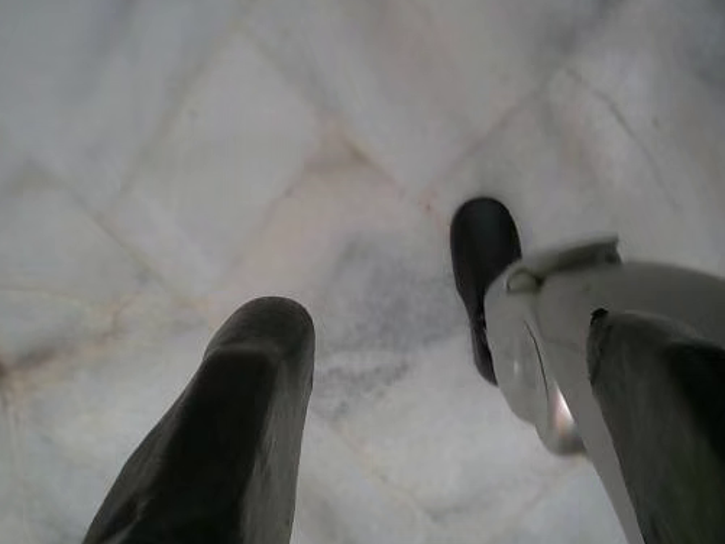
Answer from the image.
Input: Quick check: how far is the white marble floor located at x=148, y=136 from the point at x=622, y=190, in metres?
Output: 0.501 m
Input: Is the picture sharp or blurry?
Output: The picture is somewhat soft and blurry.
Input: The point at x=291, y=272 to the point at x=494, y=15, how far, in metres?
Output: 0.337 m
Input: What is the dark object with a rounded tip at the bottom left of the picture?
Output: A dark gripper finger
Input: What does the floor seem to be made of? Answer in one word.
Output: Marble
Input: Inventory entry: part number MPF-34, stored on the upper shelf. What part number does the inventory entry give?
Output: The inventory entry gives part number MPF-34.
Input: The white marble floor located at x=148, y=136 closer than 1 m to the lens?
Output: yes
